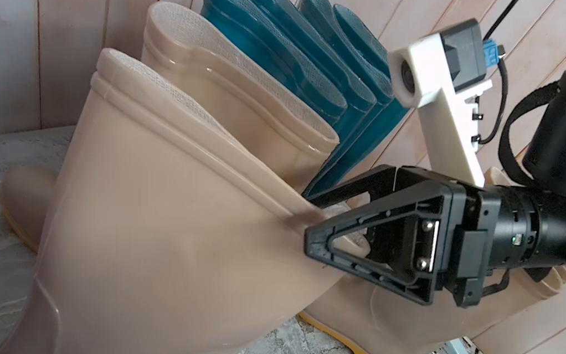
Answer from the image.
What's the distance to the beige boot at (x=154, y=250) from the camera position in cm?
20.9
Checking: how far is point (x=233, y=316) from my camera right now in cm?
21.1
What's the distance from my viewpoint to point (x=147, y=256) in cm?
21.0
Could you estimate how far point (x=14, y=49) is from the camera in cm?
48.0
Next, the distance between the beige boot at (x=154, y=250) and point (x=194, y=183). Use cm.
4.3
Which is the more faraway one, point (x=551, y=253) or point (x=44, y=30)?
point (x=44, y=30)
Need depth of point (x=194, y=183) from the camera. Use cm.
19.6
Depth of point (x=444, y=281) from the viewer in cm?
19.2
